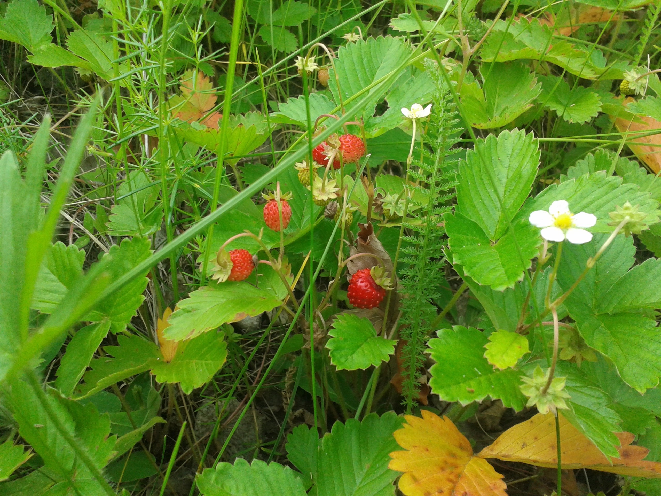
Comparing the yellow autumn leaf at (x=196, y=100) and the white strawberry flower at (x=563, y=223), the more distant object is the yellow autumn leaf.
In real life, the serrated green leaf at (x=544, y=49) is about 5.9 centimeters long.
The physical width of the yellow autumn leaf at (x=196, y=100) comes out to 2.7 centimeters.
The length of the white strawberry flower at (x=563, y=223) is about 1.7 centimeters.
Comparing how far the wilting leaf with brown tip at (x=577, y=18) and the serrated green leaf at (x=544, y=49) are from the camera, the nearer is the serrated green leaf.
